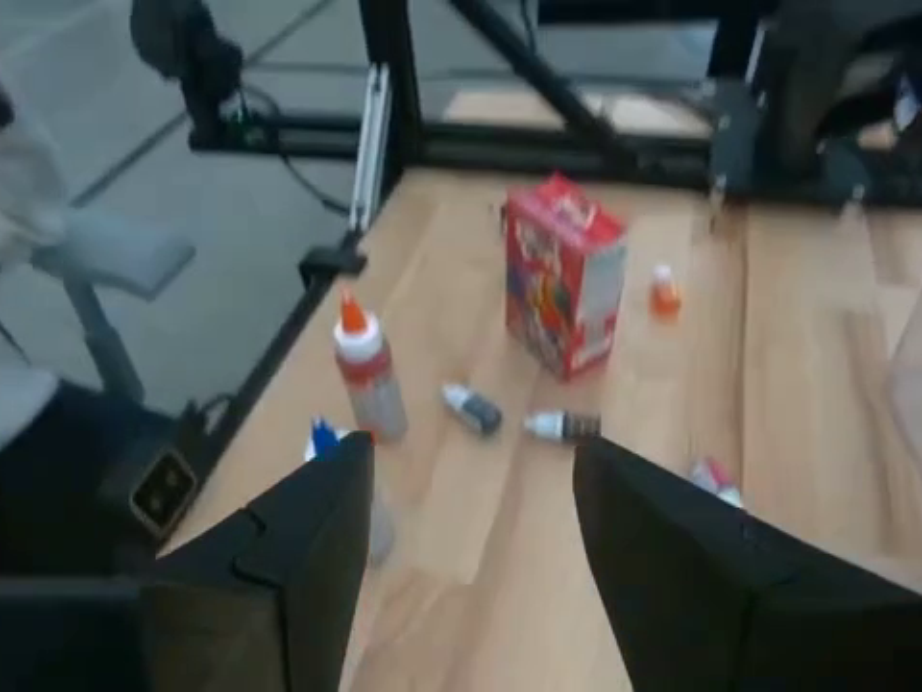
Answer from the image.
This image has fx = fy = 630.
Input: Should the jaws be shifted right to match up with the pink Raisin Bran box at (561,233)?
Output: yes
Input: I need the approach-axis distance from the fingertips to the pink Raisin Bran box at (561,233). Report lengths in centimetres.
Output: 27.7
